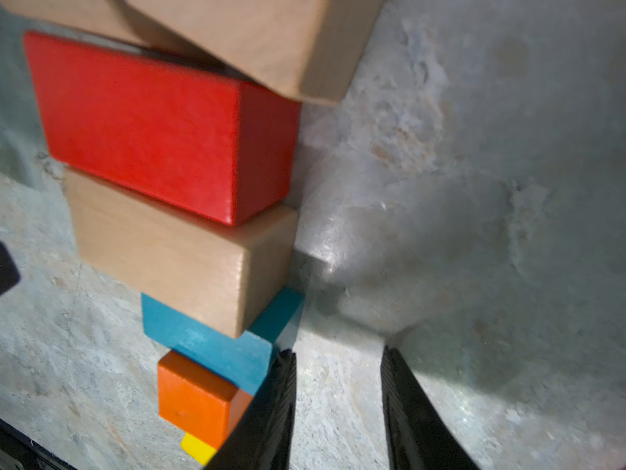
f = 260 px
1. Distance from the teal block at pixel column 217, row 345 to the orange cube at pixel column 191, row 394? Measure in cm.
The segment joining the orange cube at pixel column 191, row 394 and the teal block at pixel column 217, row 345 has a length of 2 cm.
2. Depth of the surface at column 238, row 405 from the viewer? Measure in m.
Along the camera's viewing axis, the surface at column 238, row 405 is 0.09 m out.
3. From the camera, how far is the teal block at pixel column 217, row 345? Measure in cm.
The teal block at pixel column 217, row 345 sits 9 cm from the camera.
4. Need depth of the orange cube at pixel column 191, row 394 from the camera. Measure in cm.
The orange cube at pixel column 191, row 394 sits 9 cm from the camera.
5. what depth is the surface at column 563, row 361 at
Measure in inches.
In this image, the depth of the surface at column 563, row 361 is roughly 3 in.
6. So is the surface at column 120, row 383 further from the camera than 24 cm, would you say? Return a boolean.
false
